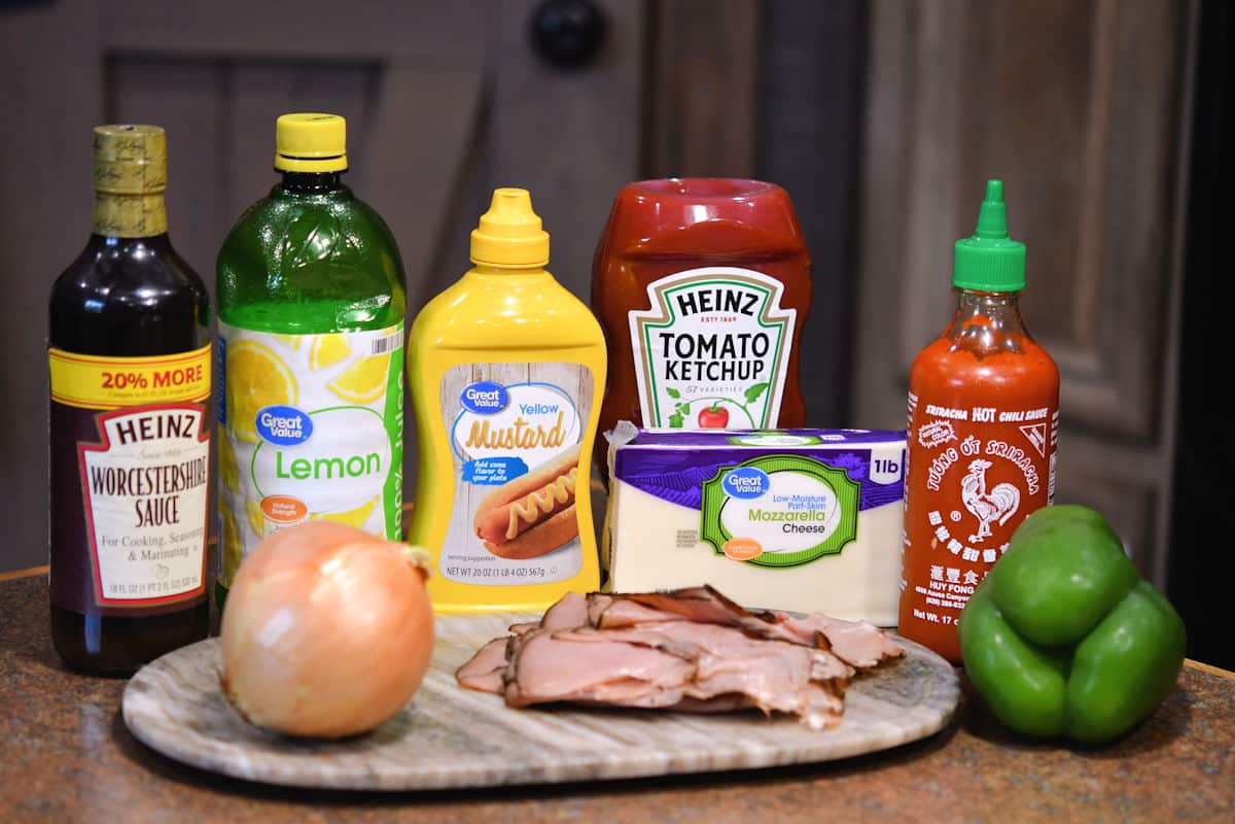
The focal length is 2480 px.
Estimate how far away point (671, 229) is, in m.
1.182
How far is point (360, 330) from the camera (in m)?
1.110
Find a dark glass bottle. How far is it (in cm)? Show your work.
Pixel: (130, 426)
Endpoints: (126, 671), (130, 126)
Span in pixels = sqrt((130 - 126)^2 + (671 - 126)^2) = 545 px
True span: about 23.3 cm
Distance from the camera = focal length * true span / span in pixels = 2480 * 23.3 / 545 = 106.0 cm
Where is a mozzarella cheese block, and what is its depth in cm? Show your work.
Pixel: (760, 516)
Endpoints: (606, 507), (901, 528)
Span in pixels = sqrt((901 - 606)^2 + (528 - 507)^2) = 296 px
True span: about 13.7 cm
Distance from the camera = focal length * true span / span in pixels = 2480 * 13.7 / 296 = 114.8 cm
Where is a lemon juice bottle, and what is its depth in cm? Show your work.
Pixel: (309, 354)
Endpoints: (220, 603), (316, 113)
Span in pixels = sqrt((316 - 220)^2 + (603 - 113)^2) = 499 px
True span: about 22.4 cm
Distance from the camera = focal length * true span / span in pixels = 2480 * 22.4 / 499 = 111.3 cm
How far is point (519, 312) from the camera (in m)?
1.133
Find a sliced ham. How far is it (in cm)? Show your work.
Pixel: (678, 657)
Endpoints: (463, 664), (896, 654)
Span in pixels = sqrt((896 - 463)^2 + (664 - 654)^2) = 433 px
True span: about 18.4 cm
Distance from the camera = focal length * true span / span in pixels = 2480 * 18.4 / 433 = 105.4 cm
